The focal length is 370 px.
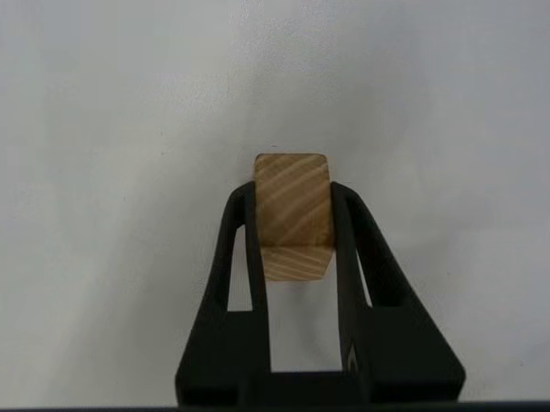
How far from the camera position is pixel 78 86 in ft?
0.416

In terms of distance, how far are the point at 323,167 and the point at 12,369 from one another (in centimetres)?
16.2

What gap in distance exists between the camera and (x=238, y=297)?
0.488 ft

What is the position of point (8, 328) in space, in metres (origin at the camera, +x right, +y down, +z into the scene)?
(-0.114, 0.052, 0.154)

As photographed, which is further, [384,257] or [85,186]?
[85,186]

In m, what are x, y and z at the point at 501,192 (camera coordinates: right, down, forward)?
(0.083, -0.005, 0.136)

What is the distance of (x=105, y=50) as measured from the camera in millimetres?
124

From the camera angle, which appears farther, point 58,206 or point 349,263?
point 58,206

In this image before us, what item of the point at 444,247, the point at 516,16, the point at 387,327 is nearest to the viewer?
the point at 387,327

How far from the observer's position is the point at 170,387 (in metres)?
0.161

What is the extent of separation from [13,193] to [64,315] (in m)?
0.053

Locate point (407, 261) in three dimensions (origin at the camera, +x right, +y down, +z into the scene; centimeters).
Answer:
(5.1, 2.1, 14.3)

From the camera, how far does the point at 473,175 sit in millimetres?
134

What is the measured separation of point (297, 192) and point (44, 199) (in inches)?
3.83

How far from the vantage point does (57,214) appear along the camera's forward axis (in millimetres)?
140

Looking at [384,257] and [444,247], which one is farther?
[444,247]

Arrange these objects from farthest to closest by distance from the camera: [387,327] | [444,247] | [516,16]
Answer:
[444,247] → [516,16] → [387,327]

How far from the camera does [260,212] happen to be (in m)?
0.113

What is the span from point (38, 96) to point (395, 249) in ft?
0.463

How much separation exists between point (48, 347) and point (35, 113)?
0.325 feet

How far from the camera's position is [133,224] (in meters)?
0.140

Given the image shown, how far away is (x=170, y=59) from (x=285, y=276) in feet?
0.272

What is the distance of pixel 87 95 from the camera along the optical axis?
128 millimetres
